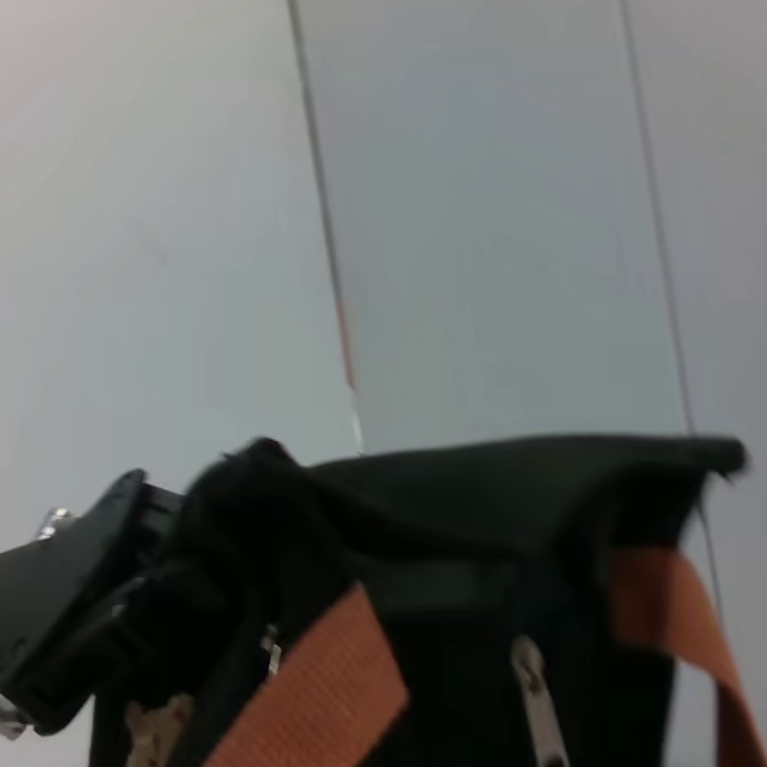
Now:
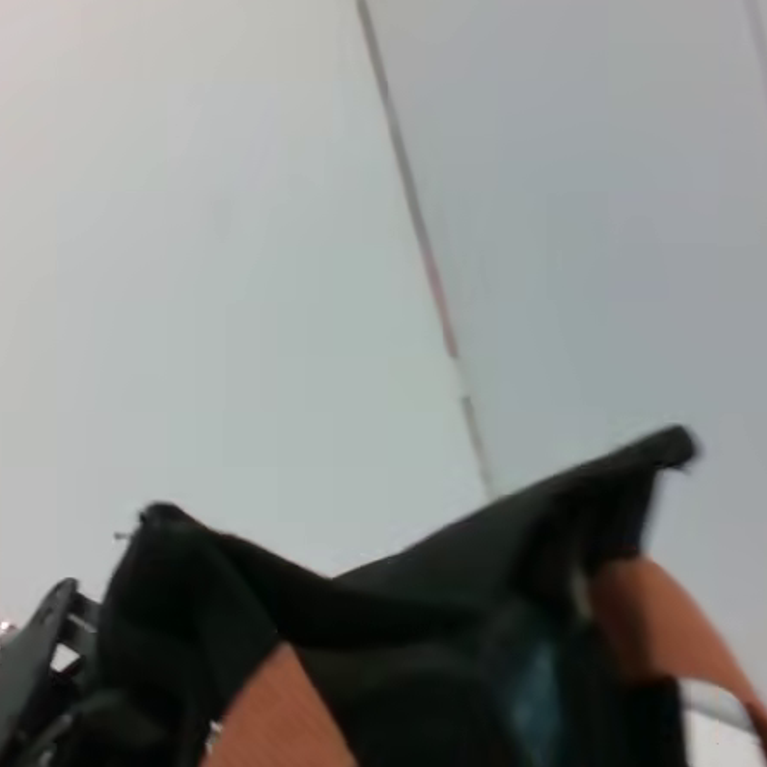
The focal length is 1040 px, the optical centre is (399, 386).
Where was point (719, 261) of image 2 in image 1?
[603, 341]
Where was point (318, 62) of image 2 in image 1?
[263, 147]
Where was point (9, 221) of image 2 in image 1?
out of view
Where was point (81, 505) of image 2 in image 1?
out of view
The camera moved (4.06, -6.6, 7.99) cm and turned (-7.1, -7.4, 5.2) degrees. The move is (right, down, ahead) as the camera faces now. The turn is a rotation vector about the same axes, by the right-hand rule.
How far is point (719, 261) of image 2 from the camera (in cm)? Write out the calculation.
Same point in image 1: (603, 341)
Lens distortion: small
Without the rotation = (603, 341) rotated by (7.1, 7.4, -5.2) degrees = (740, 181)
Parallax in y = 181 - 261 = -80 px
Pixels from centre = 181 - 386 = -205 px
Depth = (focal length · move down - pixels from centre · move ahead) / parallax = (1040 · (-6.6) - (-205) · 7.99) / (-80) = (-6864 - (-1637.95)) / (-80) = -5226.05 / (-80) = 65.3 cm
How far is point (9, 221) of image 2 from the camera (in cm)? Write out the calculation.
Same point in image 1: out of view, so can't triangulate
Depth by eye ≈ 76.3 cm
